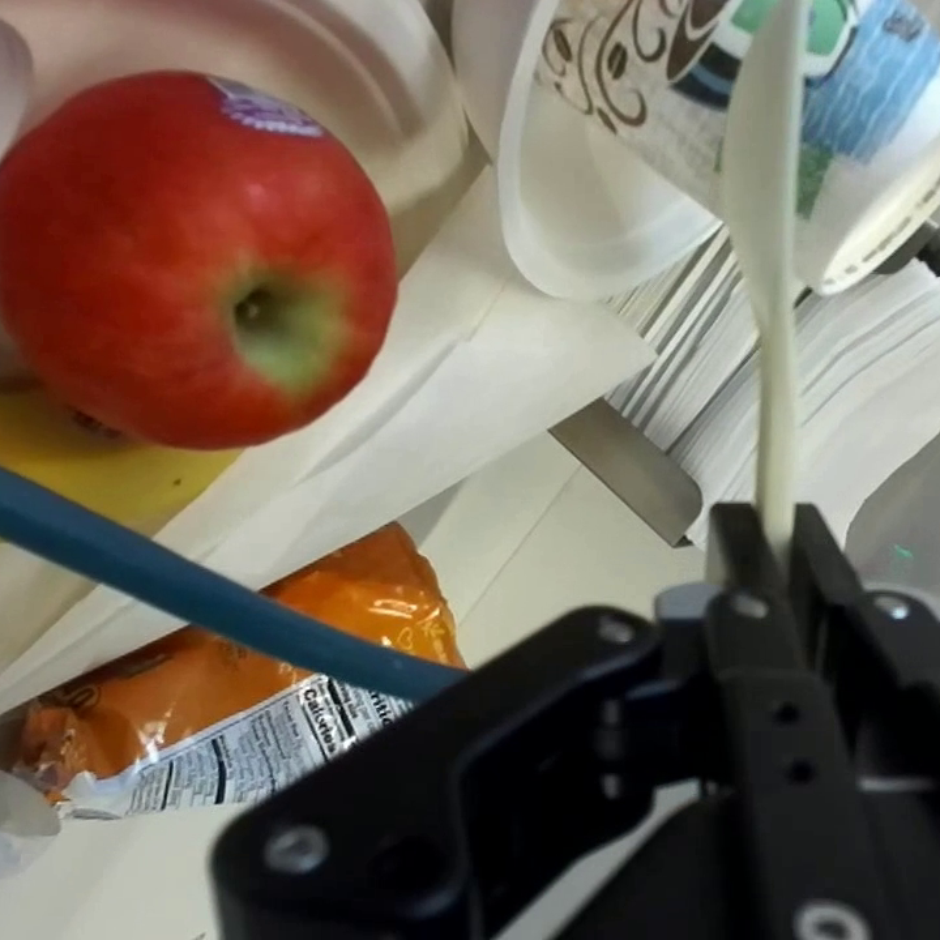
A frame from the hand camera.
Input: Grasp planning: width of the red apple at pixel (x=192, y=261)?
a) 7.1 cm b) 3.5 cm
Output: a
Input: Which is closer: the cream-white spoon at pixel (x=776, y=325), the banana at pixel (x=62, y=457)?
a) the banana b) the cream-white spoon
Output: b
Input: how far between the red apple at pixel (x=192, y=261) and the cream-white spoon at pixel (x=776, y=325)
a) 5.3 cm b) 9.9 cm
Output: b
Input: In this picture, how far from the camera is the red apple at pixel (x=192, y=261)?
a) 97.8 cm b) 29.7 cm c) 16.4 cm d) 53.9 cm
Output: c
